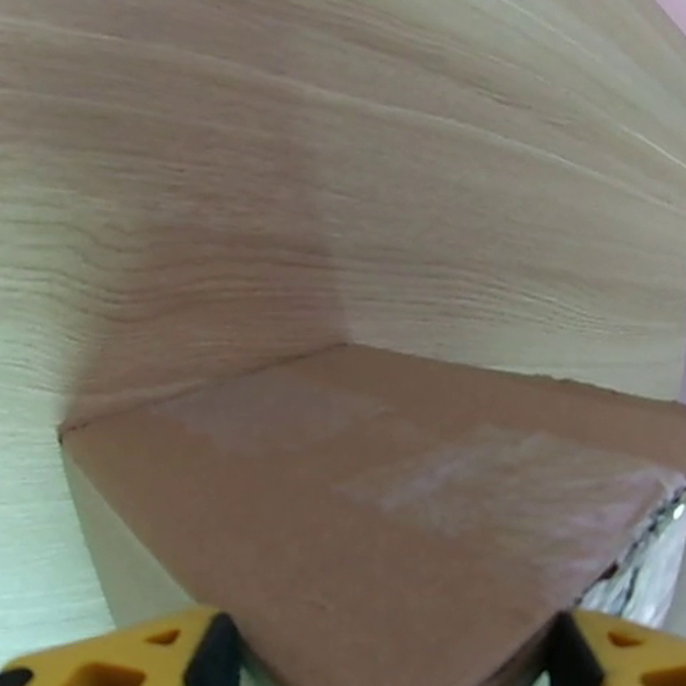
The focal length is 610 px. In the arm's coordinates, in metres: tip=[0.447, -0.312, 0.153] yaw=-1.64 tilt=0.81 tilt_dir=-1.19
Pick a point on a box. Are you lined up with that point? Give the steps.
Box: at (392, 516)
Going straight down, the gripper lands at: (402, 638)
Offset right in the image ≈ 0.022 m
Offset up in the image ≈ 0.008 m
Image right, in the arm's axes = (cos(yaw), sin(yaw)) = (cos(-1.64), sin(-1.64)) = (-0.069, -0.998)
Image up, in the arm's axes = (-sin(yaw), cos(yaw)) = (0.998, -0.069)
Move = offset right × image right + offset up × image up = 0.022 × (-0.069, -0.998) + 0.008 × (0.998, -0.069) = (0.006, -0.023) m
Goal = tip + move = (0.447, -0.312) + (0.006, -0.023) = (0.453, -0.335) m
Length of the move = √(0.006² + (-0.023)²) = 0.024 m
Lined up (within 0.02 m)? 0.024 ≥ 0.02, so no
